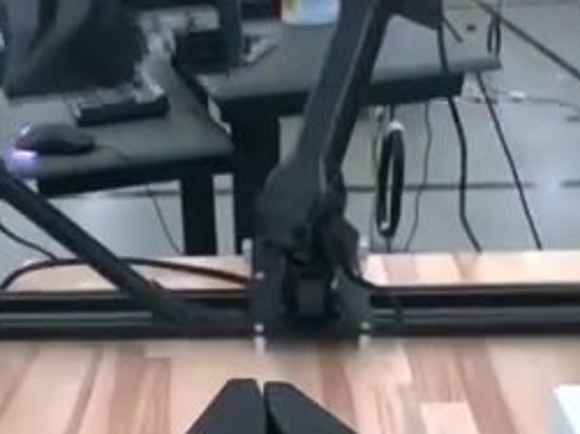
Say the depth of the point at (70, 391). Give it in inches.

28 in.

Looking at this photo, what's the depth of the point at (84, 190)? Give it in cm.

109 cm.

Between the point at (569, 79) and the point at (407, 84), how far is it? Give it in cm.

356 cm.

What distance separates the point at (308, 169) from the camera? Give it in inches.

29 in.

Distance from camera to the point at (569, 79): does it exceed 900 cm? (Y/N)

N.

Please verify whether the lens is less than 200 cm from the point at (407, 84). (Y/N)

Y.

